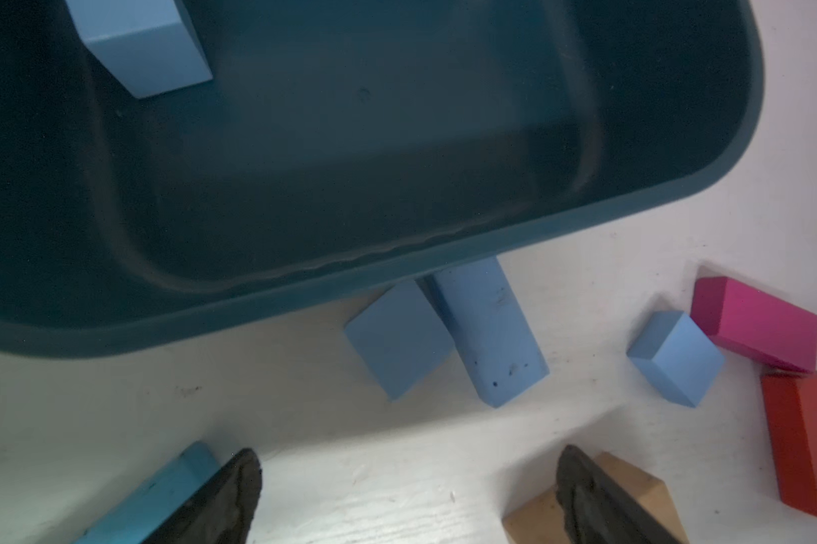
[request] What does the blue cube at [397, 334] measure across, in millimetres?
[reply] 29 mm
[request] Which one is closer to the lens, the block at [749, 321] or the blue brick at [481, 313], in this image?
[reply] The blue brick
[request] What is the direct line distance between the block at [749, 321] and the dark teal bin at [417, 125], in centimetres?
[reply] 18.1 cm
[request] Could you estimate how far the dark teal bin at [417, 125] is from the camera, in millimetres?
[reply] 154 mm
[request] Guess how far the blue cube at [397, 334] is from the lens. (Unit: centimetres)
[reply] 11.8 cm
